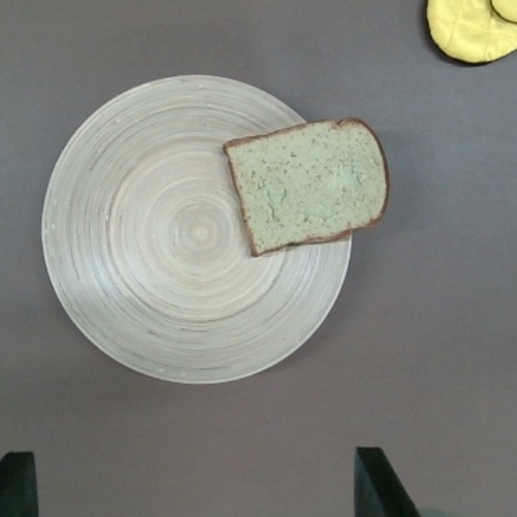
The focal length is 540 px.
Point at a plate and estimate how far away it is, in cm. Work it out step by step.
Position in the image: (160, 252)
Edges: (132, 89), (247, 376)
Span in the image = sqrt((247 - 132)^2 + (376 - 89)^2) = 309 px
Physical span ≈ 30.0 cm
Distance from the camera = focal length * physical span / span in the image = 540 * 30.0 / 309 = 52.4 cm
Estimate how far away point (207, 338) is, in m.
0.550
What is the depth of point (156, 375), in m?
0.544
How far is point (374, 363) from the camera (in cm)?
56.8
